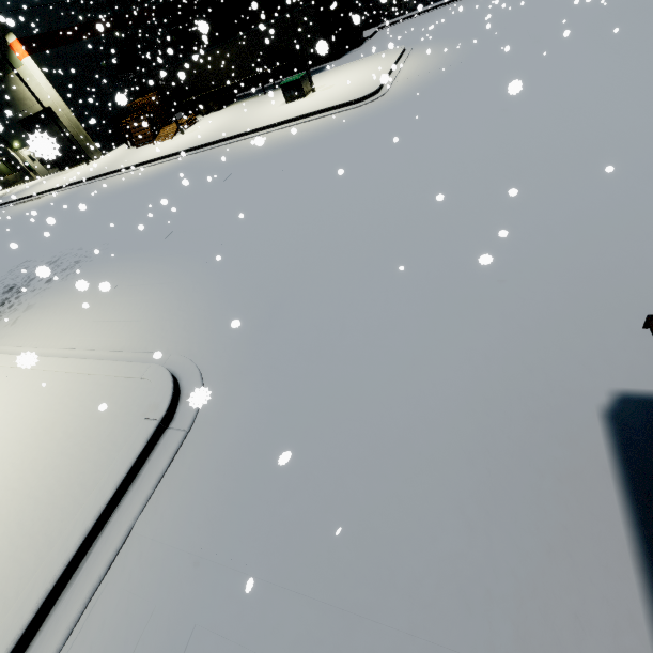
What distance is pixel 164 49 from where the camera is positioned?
36234mm

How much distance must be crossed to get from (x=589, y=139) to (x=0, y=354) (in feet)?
49.1

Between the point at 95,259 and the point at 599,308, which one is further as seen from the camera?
the point at 95,259

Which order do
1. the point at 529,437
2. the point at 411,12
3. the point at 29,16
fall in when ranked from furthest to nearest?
the point at 411,12 > the point at 29,16 > the point at 529,437

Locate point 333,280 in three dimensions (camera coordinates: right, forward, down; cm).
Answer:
(15, 689, -93)

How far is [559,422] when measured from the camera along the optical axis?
12.2 ft

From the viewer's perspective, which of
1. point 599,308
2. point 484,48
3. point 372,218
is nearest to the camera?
point 599,308

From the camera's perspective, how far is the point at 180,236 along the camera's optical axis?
11349mm

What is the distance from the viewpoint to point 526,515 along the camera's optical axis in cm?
326

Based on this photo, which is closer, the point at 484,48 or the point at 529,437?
the point at 529,437

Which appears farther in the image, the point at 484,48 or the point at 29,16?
the point at 29,16

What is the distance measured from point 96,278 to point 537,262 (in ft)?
40.1

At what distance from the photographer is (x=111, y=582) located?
163 inches

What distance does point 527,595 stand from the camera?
2.88 metres

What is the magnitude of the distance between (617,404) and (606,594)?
183 cm

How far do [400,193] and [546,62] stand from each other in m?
9.04

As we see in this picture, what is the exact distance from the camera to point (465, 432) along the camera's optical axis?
13.1 feet

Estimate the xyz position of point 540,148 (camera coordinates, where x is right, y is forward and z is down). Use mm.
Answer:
(5033, 7885, -4202)

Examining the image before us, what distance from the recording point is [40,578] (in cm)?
414

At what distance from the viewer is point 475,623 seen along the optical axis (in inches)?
113

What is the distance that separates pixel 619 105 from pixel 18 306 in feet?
60.3

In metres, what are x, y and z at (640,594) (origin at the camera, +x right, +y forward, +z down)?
(2.46, 2.67, 2.10)

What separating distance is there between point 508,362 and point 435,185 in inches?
217
